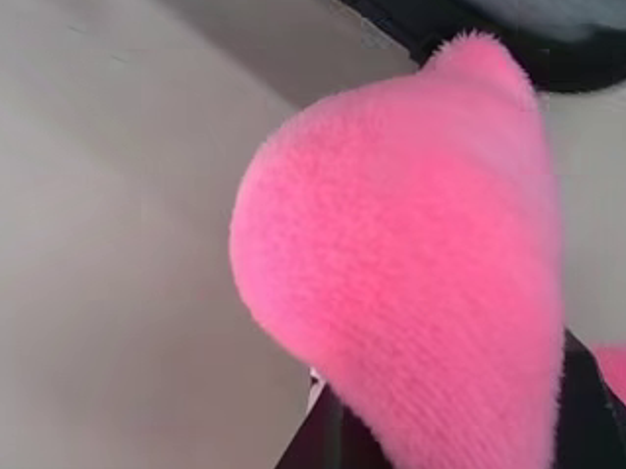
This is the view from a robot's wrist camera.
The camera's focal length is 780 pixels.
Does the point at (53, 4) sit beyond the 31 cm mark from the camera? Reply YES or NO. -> NO
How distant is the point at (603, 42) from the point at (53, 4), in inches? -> 3.9 in
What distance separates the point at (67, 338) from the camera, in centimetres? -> 13.6 cm
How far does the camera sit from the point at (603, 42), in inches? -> 5.2 in
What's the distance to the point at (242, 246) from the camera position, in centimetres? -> 7.1 cm
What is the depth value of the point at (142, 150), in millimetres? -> 146 mm
